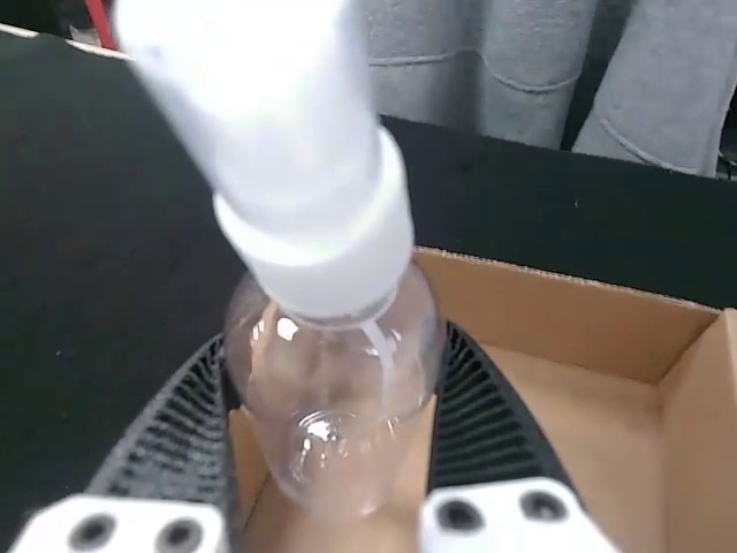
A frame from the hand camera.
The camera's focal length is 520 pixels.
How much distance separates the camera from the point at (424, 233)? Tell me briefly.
The point at (424, 233) has a depth from the camera of 27 centimeters.

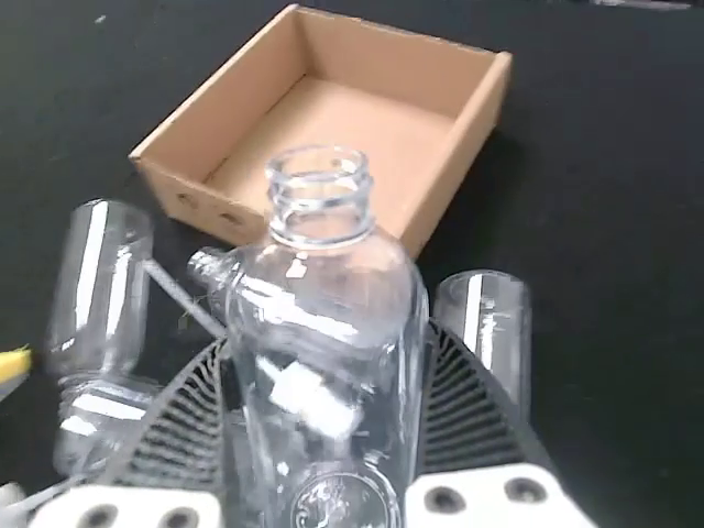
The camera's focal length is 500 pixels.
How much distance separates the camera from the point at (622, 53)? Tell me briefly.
The point at (622, 53) has a depth from the camera of 32 centimeters.

